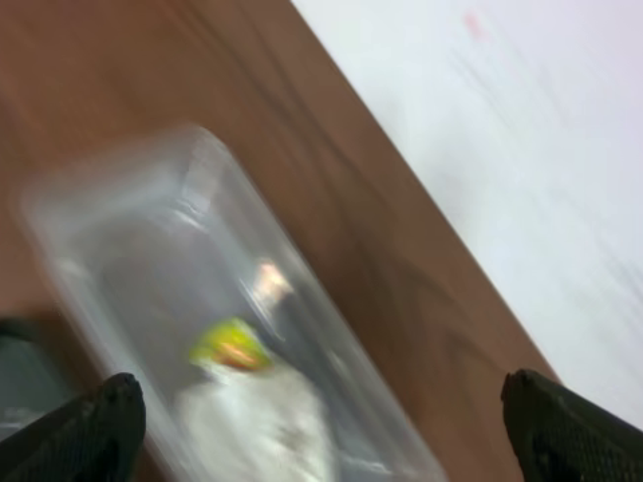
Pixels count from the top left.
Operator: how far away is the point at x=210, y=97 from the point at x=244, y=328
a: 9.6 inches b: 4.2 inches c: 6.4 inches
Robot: a
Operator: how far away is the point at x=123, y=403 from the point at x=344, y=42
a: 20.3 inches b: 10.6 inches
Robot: a
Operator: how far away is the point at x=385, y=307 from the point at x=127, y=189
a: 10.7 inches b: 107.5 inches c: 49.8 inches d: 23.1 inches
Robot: a
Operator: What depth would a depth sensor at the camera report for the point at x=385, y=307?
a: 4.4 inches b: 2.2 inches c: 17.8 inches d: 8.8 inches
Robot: c
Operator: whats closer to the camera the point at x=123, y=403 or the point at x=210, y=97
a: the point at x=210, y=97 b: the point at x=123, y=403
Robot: b
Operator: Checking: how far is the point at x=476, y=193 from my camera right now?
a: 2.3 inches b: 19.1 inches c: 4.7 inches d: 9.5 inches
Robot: b
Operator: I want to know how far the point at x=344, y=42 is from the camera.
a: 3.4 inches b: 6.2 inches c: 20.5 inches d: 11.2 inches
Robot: c
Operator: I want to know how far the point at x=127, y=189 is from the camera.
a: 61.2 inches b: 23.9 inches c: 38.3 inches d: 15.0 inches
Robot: d
